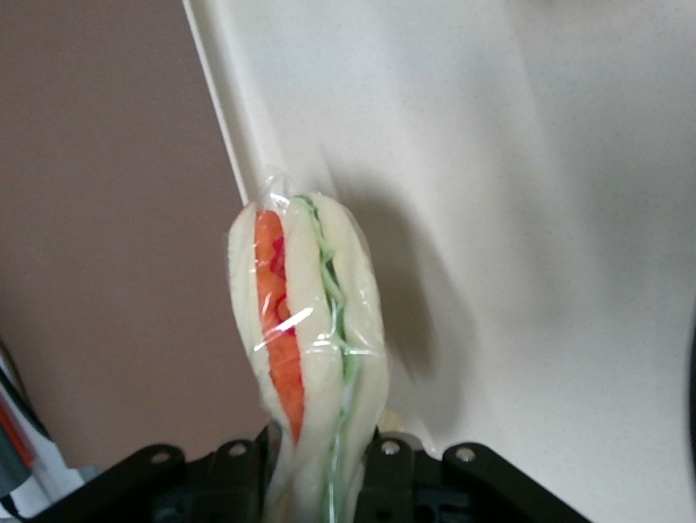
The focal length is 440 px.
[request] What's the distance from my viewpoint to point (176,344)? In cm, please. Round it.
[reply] about 27 centimeters
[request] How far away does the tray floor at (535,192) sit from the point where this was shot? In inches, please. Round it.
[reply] about 6 inches
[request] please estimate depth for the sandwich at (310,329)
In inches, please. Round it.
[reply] about 5 inches
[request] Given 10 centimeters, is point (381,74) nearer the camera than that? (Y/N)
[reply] N
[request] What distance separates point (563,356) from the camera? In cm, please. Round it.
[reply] about 18 centimeters
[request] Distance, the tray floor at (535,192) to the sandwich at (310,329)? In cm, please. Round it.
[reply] about 10 centimeters
